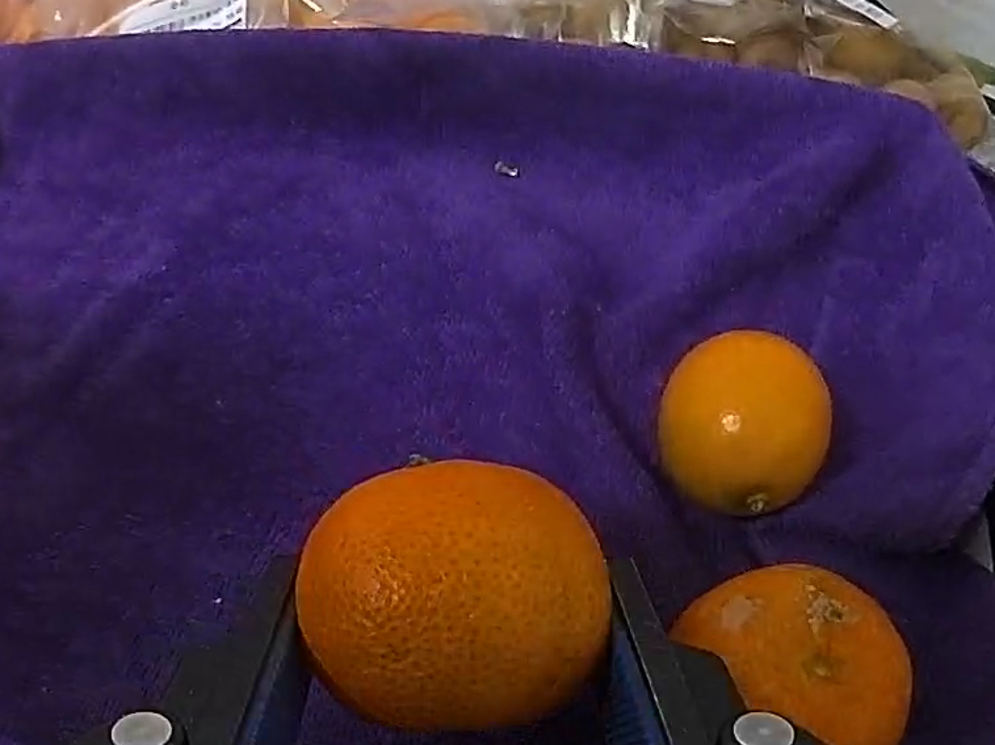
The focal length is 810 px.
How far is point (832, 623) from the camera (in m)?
0.104
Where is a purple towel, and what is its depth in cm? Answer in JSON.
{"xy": [250, 270], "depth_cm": 20.2}
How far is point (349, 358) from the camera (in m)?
0.181
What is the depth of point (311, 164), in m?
0.229
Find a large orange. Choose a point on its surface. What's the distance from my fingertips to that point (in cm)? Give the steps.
Where the fingertips would meet: pixel (457, 597), depth ≈ 12.9 cm
Large orange: pixel (453, 590), depth ≈ 9.2 cm
Ahead = object depth - fingertip depth = 9.2 - 12.9 = -3.7 cm
Right of the fingertips ≈ -0.1 cm
Down from the fingertips ≈ -1.1 cm
Straight-line distance = √(ahead² + right² + down²) = √((-3.7)² + (-0.1)² + (-1.1)²) = 3.9 cm
